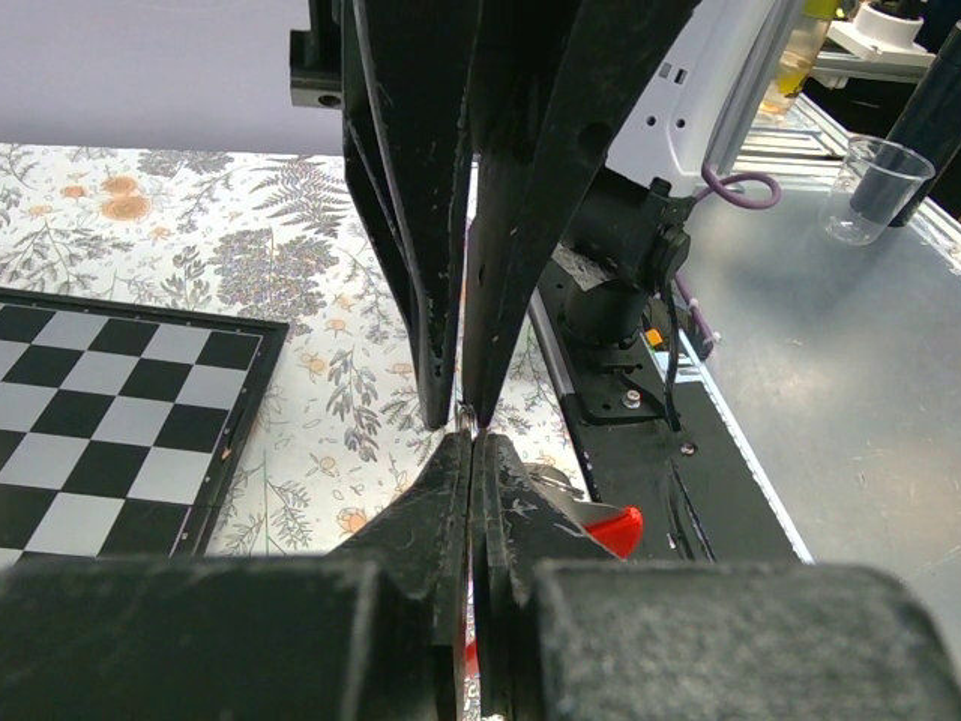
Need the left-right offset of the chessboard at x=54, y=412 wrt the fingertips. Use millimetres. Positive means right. -261
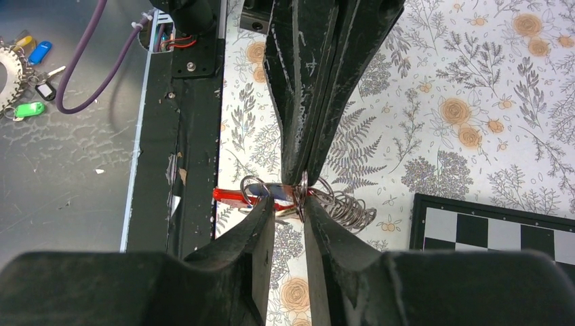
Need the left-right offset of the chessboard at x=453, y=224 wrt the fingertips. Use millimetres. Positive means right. 196
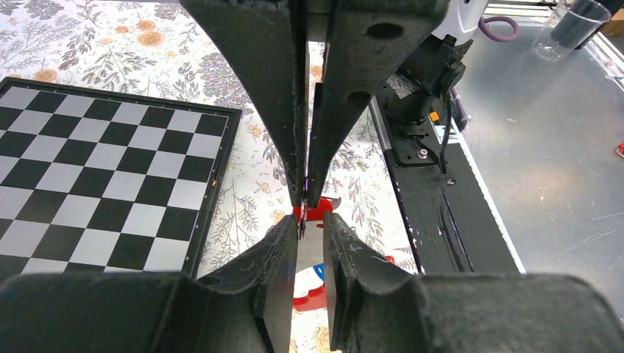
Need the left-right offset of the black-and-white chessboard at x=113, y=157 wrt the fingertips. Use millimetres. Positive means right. -234
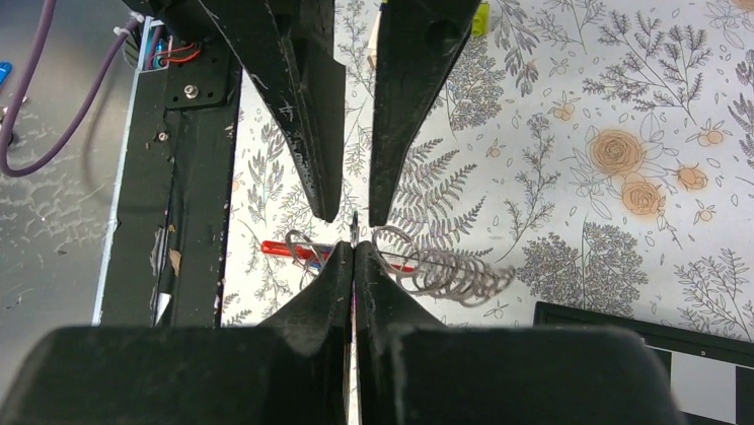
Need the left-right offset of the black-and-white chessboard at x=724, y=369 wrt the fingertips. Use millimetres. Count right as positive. 235
